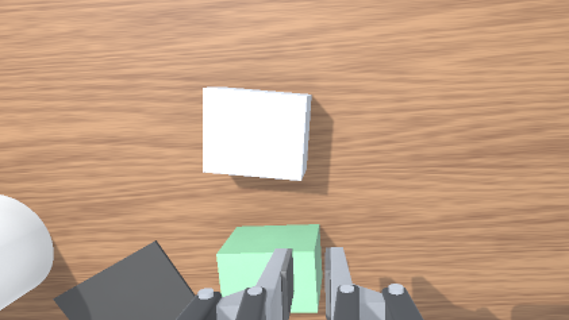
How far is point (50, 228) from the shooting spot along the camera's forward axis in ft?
1.046

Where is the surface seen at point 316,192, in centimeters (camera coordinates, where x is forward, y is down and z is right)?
(28.1, 2.3, 2.5)

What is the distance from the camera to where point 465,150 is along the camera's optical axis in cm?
25.9

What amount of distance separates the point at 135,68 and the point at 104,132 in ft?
0.168

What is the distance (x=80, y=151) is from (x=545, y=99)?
31.9 centimetres

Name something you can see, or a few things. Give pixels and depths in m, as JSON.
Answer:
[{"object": "block", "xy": [256, 132], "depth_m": 0.245}, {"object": "tile", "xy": [127, 307], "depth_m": 0.320}]

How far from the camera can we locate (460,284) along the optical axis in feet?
0.911

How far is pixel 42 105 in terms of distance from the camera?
0.300 m

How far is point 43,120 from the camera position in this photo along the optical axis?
302 mm

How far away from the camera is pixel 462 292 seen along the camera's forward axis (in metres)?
0.279

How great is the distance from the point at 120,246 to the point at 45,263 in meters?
0.055

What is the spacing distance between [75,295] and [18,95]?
0.151 m

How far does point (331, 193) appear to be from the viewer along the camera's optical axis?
0.280m

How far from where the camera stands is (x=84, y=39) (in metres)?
0.286

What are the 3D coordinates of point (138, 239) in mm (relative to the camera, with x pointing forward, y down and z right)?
(310, 60, -105)
